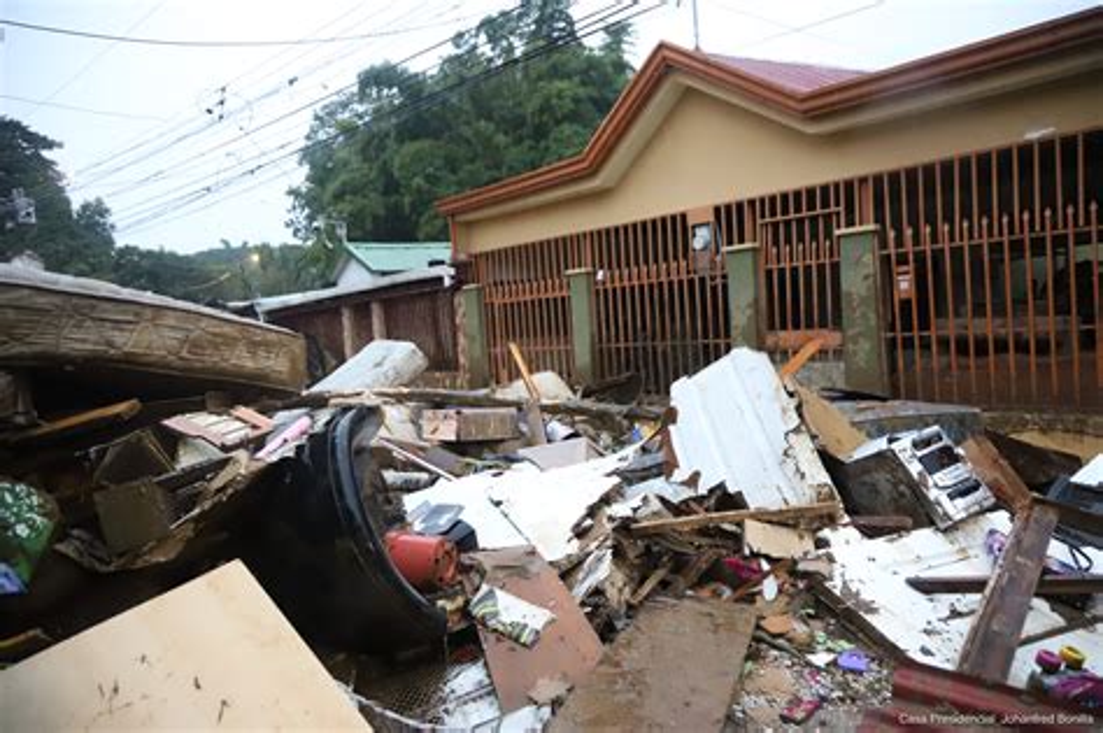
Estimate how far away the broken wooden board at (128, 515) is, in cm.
225.8
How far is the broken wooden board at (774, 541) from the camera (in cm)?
358.4
